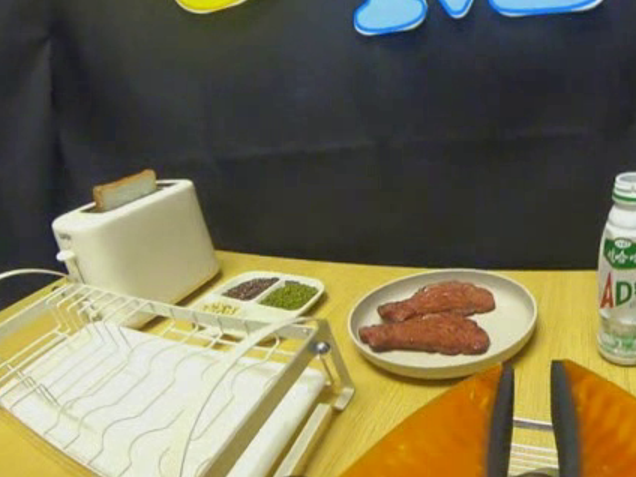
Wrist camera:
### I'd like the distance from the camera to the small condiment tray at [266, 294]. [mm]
About 646mm.

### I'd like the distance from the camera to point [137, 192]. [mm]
About 678mm.

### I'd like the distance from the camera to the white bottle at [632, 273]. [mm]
About 316mm.

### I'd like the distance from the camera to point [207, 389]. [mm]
About 461mm.

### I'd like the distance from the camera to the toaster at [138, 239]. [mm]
About 619mm.

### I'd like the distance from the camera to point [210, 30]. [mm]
About 756mm.

